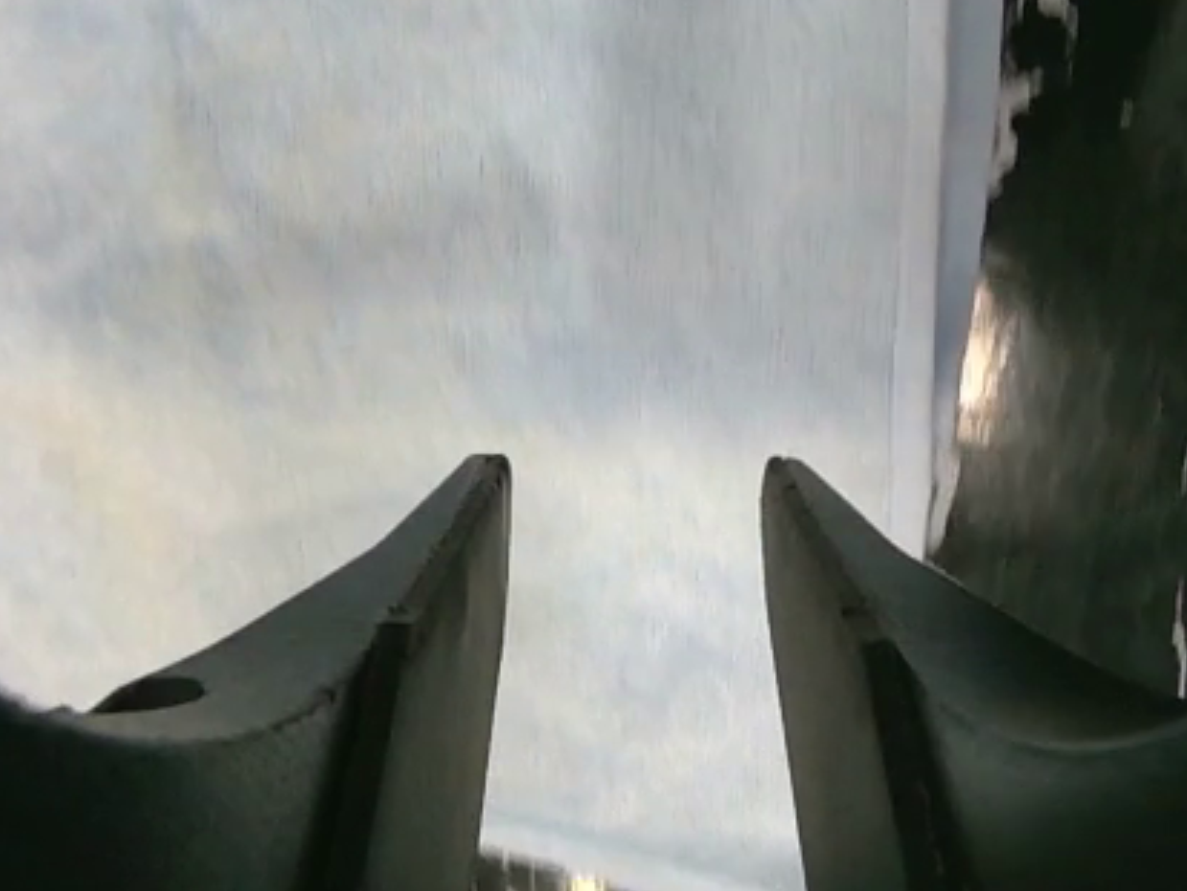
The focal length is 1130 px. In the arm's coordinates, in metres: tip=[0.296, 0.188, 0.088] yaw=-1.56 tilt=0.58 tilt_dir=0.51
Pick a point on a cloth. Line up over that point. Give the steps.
Cloth: pixel (300, 70)
Spot straight below the gripper: (757, 300)
Offset right in the image ≈ -0.095 m
Offset up in the image ≈ 0.042 m
Image right, in the arm's axes = (cos(yaw), sin(yaw)) = (cos(-1.56), sin(-1.56)) = (0.011, -1.000)
Image up, in the arm's axes = (-sin(yaw), cos(yaw)) = (1.000, 0.011)
Move = offset right × image right + offset up × image up = -0.095 × (0.011, -1.000) + 0.042 × (1.000, 0.011) = (0.041, 0.095) m
Goal = tip + move = (0.296, 0.188) + (0.041, 0.095) = (0.337, 0.283) m
Length of the move = √(0.041² + 0.095²) = 0.103 m
Already lined up (within 0.02 m)? 0.103 ≥ 0.02, so no
